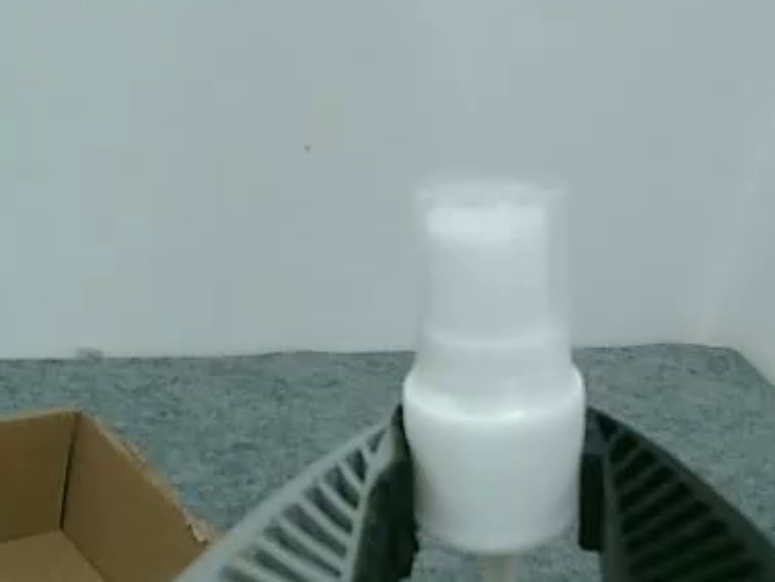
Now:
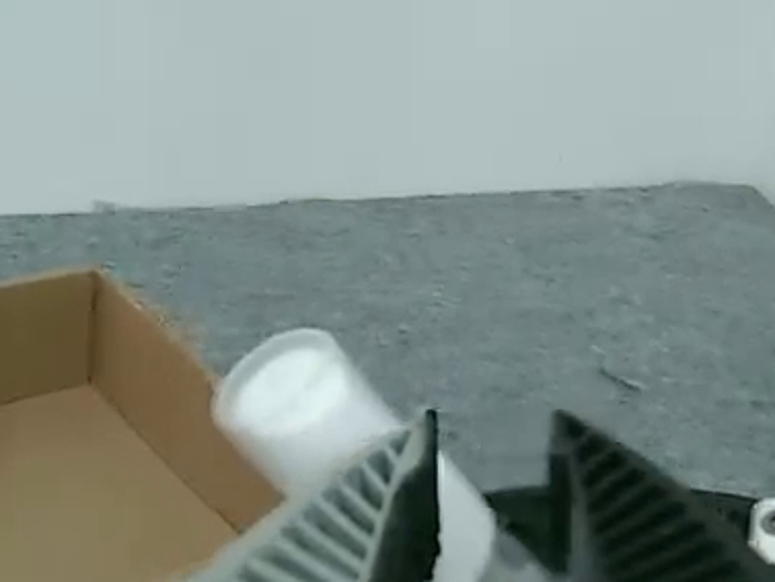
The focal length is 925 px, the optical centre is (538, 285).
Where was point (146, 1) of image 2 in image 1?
[154, 154]
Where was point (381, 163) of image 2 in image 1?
[369, 316]
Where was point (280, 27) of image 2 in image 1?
[280, 183]
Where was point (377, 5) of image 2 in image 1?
[374, 164]
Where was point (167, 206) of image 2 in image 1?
[153, 354]
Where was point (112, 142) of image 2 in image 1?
[105, 289]
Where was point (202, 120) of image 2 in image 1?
[197, 269]
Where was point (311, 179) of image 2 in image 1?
[299, 331]
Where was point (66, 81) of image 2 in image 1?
[67, 228]
